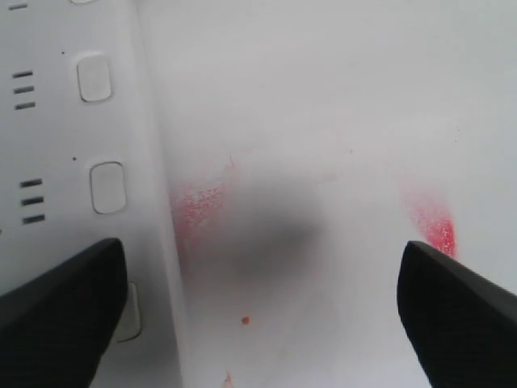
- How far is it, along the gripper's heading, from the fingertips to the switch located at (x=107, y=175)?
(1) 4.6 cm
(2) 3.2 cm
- (2)
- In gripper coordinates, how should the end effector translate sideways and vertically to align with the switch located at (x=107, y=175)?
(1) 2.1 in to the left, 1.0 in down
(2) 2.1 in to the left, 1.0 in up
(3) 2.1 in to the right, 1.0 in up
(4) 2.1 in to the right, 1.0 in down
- (2)
